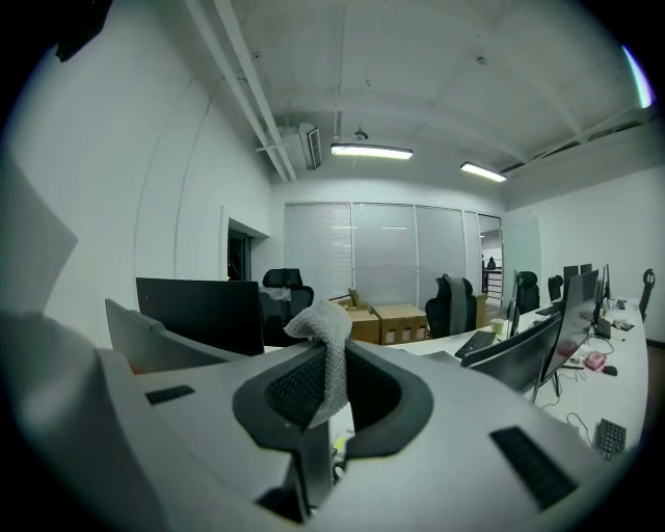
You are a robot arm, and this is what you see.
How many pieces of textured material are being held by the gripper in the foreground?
The gripper is holding one piece of textured material.
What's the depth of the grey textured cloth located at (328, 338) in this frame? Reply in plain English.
By my estimate, the grey textured cloth located at (328, 338) is 9 centimeters from the camera.
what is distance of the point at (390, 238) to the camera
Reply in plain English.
From the lens, the point at (390, 238) is about 269 centimeters away.
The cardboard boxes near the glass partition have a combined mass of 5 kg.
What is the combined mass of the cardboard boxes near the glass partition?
5 kg
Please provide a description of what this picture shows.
The picture shows a wide-angle view of a white-walled office with pale desks, computer monitors, keyboards, black chairs and cardboard boxes, with a grey textured material held by a gripper in the foreground.
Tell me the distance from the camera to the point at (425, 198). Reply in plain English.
From where the picture was taken, the point at (425, 198) is about 270 centimeters away.
